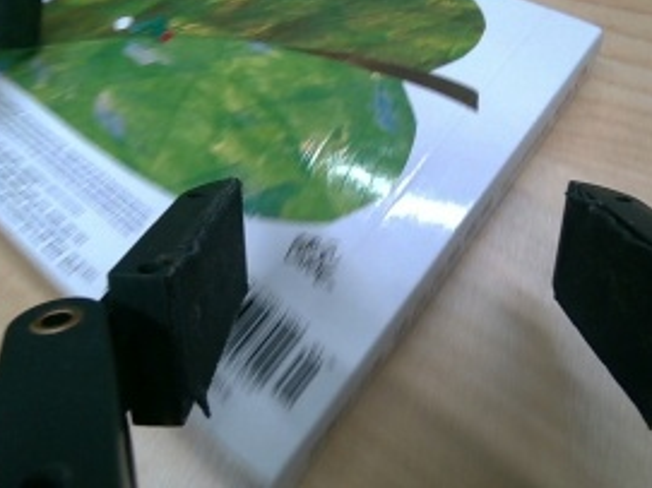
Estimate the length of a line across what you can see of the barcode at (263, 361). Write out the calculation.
Physical size ≈ 1.4 cm
Opposite edges: (245, 386), (295, 318)
Size in pixels = √((295 − 245)² + (386 − 318)²) = 84 px
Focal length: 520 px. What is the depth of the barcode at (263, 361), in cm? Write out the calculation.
Distance = focal length × physical size / size in pixels = 520 × 1.4 / 84 = 8.7 cm
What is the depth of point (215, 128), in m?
0.124
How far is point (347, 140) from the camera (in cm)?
11.3
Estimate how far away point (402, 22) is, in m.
0.136
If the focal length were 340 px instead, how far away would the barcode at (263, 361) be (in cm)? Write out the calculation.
Distance = focal length × physical size / size in pixels = 340 × 1.4 / 84 = 5.7 cm
